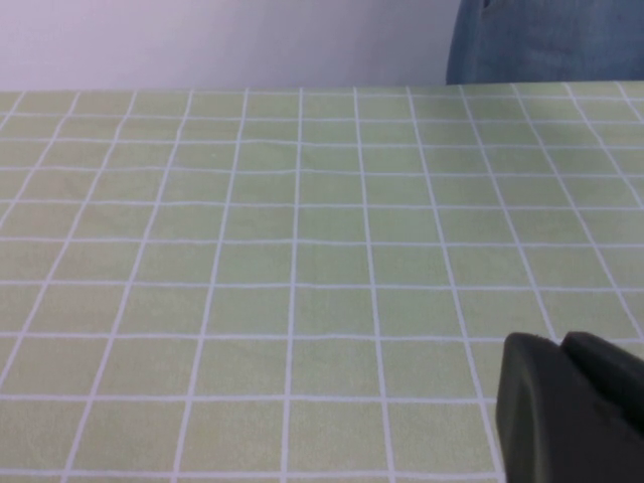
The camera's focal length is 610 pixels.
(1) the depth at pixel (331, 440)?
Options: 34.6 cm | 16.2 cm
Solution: 34.6 cm
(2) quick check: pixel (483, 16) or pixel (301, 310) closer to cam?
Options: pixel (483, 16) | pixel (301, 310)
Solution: pixel (301, 310)
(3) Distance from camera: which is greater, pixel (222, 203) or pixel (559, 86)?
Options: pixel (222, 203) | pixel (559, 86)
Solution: pixel (559, 86)
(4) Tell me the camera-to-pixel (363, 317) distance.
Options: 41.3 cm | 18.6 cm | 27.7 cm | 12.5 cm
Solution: 41.3 cm
